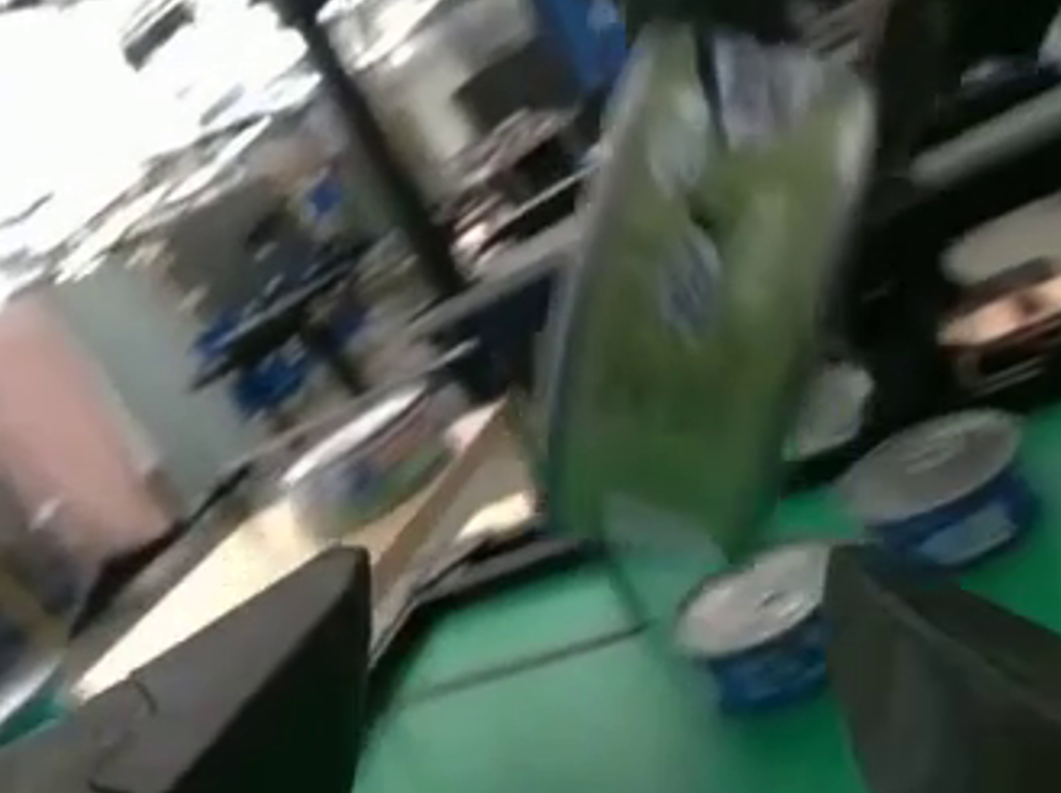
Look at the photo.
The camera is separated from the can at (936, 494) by 45.8 cm.
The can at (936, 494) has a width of 6.9 cm.
